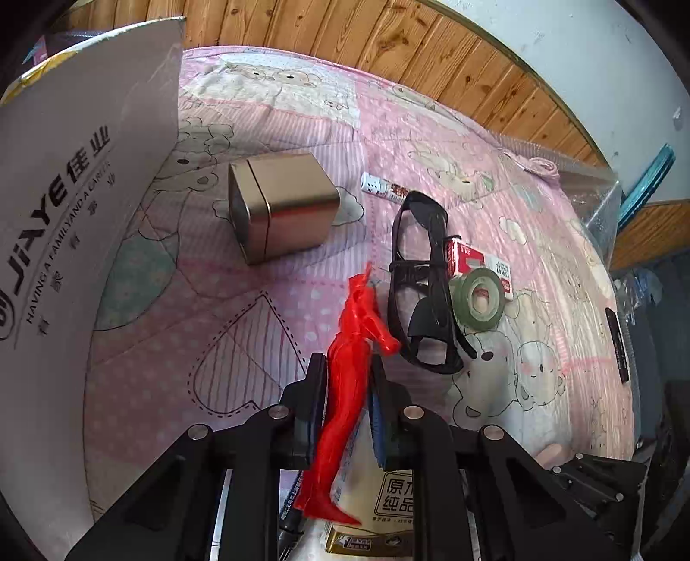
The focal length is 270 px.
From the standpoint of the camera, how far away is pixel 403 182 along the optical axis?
9.56 inches

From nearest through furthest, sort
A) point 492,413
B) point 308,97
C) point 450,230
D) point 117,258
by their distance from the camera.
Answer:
point 117,258
point 492,413
point 450,230
point 308,97

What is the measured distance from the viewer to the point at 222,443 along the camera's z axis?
6.6 centimetres

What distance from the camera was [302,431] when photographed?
7.3cm

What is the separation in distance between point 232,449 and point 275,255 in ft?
0.365

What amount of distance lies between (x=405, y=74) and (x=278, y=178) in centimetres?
47.1

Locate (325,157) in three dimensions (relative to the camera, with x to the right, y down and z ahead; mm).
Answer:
(-18, -126, 223)

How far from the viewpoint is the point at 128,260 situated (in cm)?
12.2

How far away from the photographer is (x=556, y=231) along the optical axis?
0.392 m

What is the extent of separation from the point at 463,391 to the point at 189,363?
16.8 cm

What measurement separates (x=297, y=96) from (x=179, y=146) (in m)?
0.184

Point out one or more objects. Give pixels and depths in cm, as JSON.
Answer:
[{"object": "gold tin", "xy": [280, 207], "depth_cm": 12.3}, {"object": "small tube", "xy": [384, 190], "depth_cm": 21.7}, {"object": "green tape roll", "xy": [477, 297], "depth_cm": 18.9}]

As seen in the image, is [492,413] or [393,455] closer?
[393,455]

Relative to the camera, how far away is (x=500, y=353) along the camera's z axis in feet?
0.609

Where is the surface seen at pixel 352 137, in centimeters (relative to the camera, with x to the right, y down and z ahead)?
(0.9, -17.3, 25.8)

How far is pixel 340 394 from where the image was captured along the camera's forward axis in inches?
4.09

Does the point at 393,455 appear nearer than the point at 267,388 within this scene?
Yes

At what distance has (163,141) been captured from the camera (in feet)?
0.470
